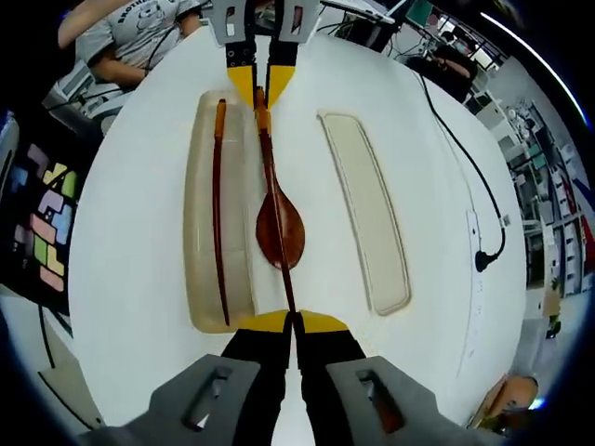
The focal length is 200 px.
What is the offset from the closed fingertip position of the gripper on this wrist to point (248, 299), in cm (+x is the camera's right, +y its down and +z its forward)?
(-4.9, 0.7, 1.9)

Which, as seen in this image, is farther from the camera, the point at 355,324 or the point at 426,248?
the point at 426,248

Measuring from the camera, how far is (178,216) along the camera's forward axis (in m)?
0.152

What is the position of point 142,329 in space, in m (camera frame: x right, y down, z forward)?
(-0.140, 0.098, 0.117)

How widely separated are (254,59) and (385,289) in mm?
241

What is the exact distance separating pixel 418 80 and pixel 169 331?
2.242 feet

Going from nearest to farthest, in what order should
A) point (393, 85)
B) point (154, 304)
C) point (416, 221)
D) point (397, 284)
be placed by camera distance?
point (154, 304), point (397, 284), point (416, 221), point (393, 85)

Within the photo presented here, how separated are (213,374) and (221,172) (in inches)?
6.39

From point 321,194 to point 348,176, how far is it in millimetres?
40

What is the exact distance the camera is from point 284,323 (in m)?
0.086

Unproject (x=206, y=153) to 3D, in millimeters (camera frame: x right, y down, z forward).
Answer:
(-87, -67, 170)

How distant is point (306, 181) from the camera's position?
185mm

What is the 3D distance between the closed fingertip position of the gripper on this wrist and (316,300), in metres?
0.034

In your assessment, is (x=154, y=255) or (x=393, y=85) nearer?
(x=154, y=255)

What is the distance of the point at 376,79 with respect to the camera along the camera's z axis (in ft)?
0.908

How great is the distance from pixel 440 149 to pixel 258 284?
35.7 centimetres

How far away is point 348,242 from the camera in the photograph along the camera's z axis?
0.584 ft

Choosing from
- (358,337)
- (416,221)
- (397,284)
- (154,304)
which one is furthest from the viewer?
(416,221)

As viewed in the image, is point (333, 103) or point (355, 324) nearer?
point (355, 324)

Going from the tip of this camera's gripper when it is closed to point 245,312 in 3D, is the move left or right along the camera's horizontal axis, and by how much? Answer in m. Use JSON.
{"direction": "left", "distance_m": 0.051}

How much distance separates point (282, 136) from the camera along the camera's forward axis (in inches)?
7.63

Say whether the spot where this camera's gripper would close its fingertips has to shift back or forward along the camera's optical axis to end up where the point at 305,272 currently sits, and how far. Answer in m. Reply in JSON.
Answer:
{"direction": "forward", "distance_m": 0.035}

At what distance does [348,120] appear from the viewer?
221mm

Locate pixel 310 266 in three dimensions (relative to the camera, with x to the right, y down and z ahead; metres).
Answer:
(0.013, 0.038, 0.165)

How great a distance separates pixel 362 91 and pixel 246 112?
0.193 metres

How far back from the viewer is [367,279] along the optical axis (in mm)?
172

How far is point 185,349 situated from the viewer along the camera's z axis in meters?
0.123
